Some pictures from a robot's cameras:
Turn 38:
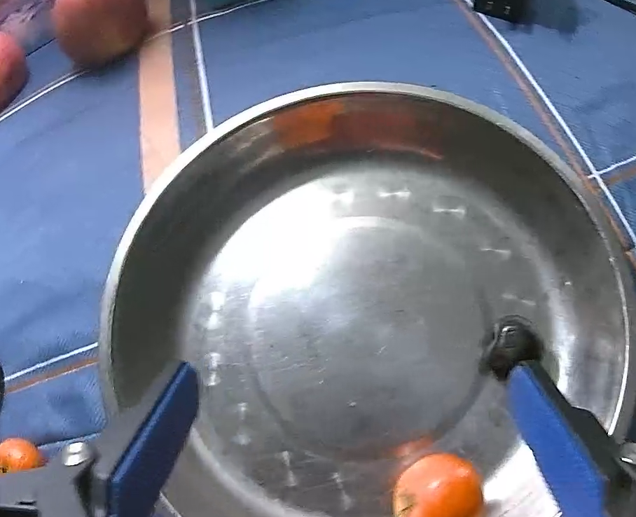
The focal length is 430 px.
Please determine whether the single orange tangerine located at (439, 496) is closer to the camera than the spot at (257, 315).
yes
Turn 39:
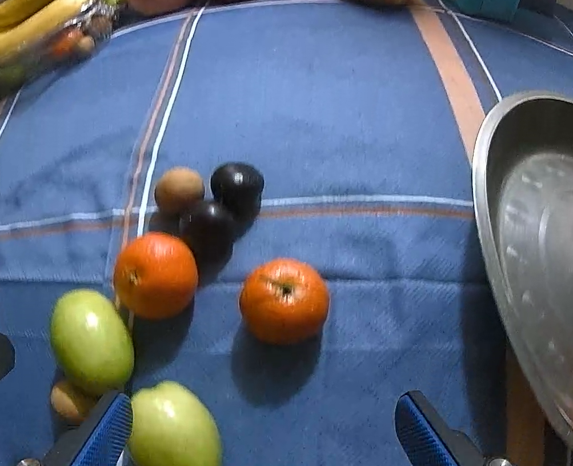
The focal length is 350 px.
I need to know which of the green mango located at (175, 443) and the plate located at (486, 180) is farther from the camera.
the plate
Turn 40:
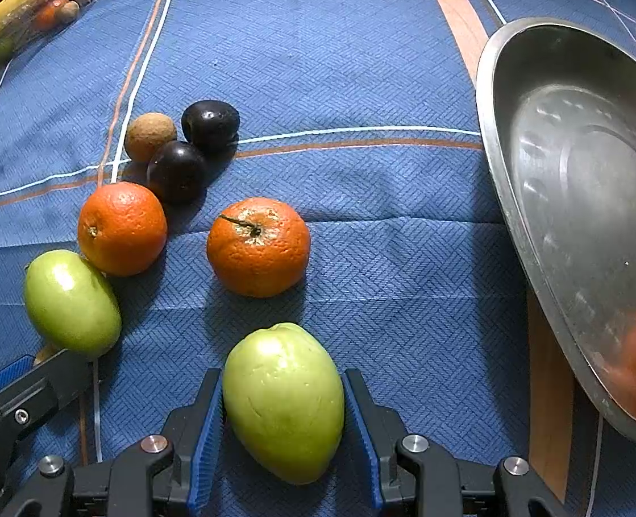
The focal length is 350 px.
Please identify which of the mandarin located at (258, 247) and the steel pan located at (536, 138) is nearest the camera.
the mandarin
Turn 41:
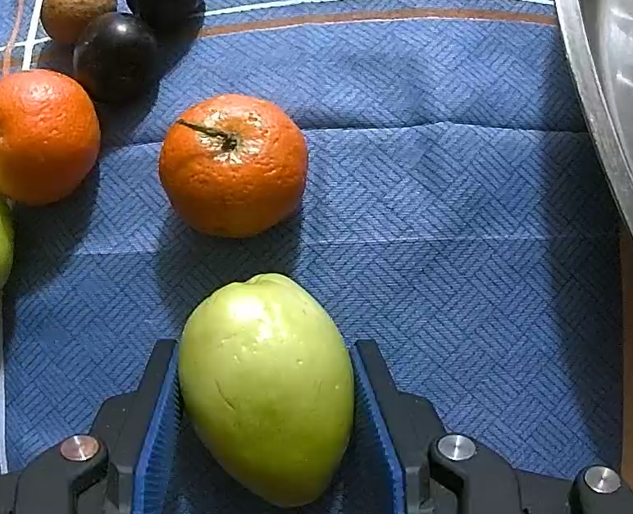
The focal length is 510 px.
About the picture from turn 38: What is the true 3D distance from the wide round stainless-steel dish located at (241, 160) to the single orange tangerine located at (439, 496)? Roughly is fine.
approx. 7 inches
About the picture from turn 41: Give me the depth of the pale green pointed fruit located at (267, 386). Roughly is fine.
approx. 4 inches
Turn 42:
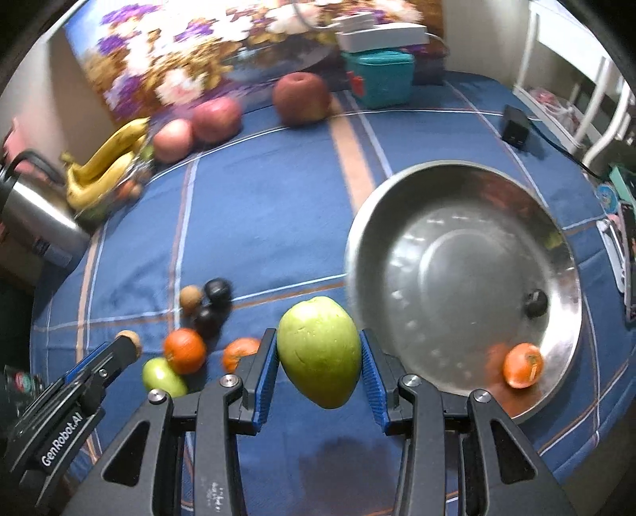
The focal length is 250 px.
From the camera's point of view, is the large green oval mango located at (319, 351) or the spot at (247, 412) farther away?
the large green oval mango located at (319, 351)
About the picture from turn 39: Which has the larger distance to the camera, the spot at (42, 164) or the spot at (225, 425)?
the spot at (42, 164)
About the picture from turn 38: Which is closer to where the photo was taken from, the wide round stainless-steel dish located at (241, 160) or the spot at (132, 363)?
the spot at (132, 363)
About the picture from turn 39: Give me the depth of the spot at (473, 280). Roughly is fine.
approx. 6 inches
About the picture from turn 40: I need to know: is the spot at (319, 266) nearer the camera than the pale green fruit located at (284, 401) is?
no
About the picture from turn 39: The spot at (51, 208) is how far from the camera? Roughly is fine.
approx. 8 inches
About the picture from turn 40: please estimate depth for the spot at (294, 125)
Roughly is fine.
approx. 6 inches
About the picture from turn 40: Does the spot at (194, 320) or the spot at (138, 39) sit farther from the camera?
the spot at (138, 39)
